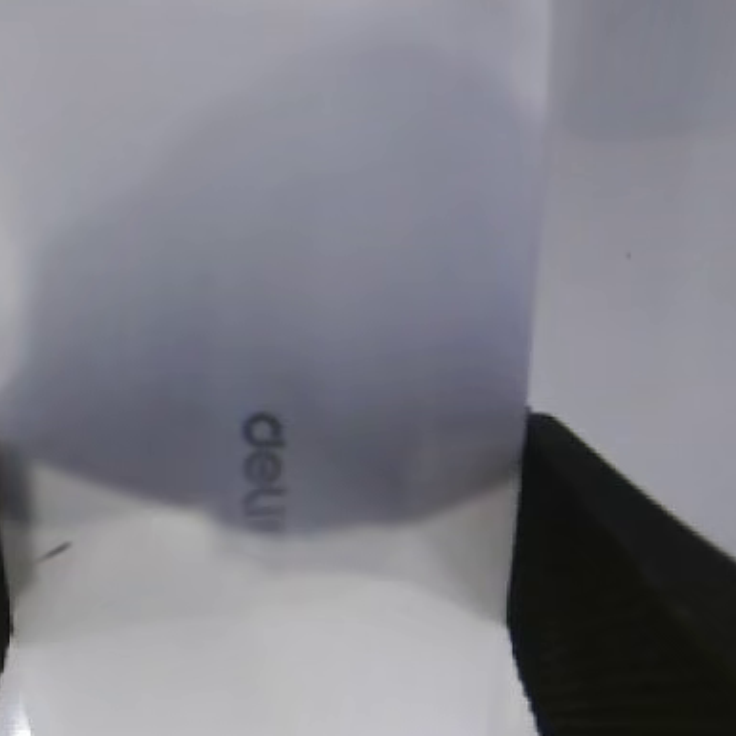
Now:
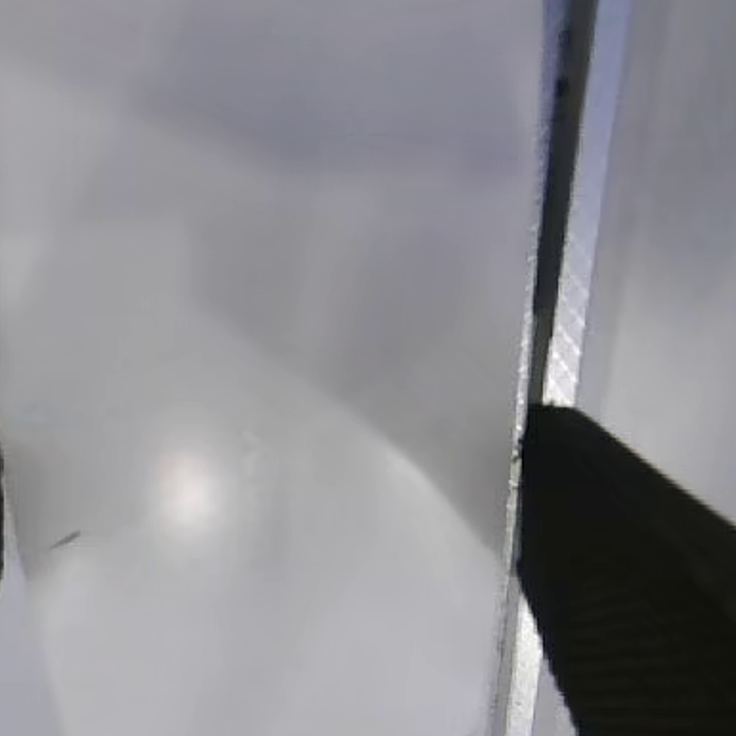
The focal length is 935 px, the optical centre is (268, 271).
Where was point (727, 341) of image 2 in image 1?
[551, 278]
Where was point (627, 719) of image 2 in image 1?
on the gripper
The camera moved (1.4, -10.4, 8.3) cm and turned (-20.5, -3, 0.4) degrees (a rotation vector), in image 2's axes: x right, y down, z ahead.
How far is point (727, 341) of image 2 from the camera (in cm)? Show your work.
Match in image 1: (551, 278)
Lens distortion: small
With the camera's turn undone = (551, 278) rotated by (20.5, 3, -0.4) degrees = (625, -76)
Shift in y = -76 - 341 = -417 px
Pixels from centre = -76 - 271 = -347 px
Depth = (focal length × move down - pixels from centre × move ahead) / shift = (935 × (-10.4) - (-347) × 8.3) / (-417) = (-9724 - (-2880.1)) / (-417) = -6843.9 / (-417) = 16.4 cm
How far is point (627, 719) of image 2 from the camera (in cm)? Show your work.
Match in image 1: it moves with the camera, so can't triangulate
Depth by eye ≈ 9.1 cm
